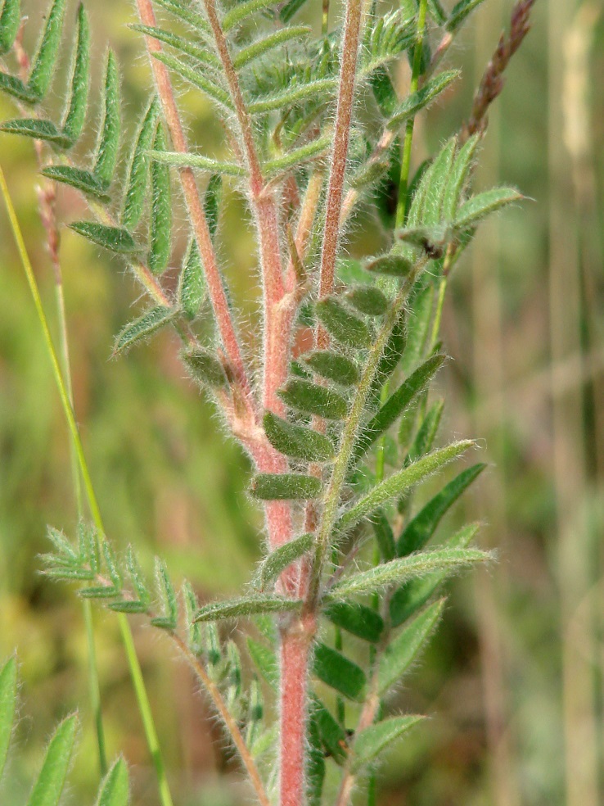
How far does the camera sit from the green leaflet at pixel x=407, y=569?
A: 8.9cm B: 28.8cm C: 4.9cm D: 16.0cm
D

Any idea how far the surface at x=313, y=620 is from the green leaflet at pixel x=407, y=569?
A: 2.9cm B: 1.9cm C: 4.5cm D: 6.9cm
B

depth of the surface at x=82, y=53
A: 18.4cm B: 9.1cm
A

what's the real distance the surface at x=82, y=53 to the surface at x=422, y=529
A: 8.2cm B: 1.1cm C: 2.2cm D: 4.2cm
A

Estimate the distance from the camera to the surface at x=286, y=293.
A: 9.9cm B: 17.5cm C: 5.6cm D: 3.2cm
B

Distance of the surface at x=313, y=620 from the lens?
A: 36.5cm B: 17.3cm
B

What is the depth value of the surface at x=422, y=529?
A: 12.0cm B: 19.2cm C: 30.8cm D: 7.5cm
B

